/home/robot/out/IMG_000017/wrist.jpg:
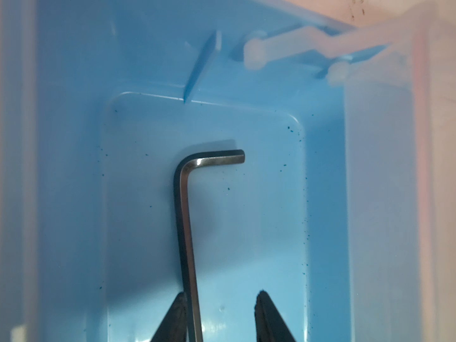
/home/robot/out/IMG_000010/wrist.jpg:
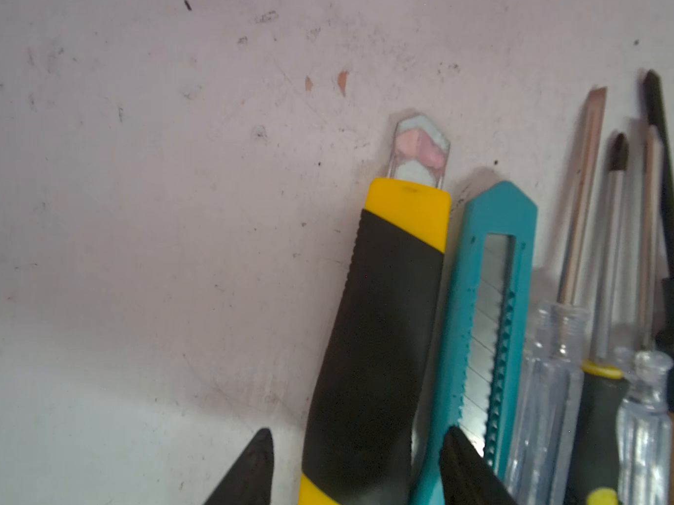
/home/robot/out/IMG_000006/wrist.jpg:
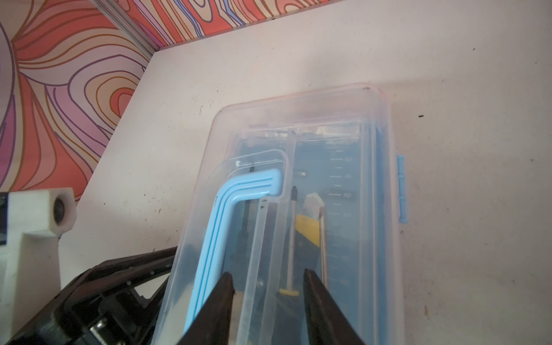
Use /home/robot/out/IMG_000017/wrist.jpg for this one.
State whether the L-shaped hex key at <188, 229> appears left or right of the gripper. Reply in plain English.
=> Left for the L-shaped hex key at <188, 229>.
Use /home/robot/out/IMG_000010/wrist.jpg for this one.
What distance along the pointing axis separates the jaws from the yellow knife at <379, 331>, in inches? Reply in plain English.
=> Roughly 1.1 inches.
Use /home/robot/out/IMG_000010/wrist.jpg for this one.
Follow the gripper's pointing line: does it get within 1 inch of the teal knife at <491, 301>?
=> no
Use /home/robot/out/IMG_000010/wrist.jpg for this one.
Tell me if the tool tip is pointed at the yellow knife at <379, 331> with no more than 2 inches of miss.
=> yes
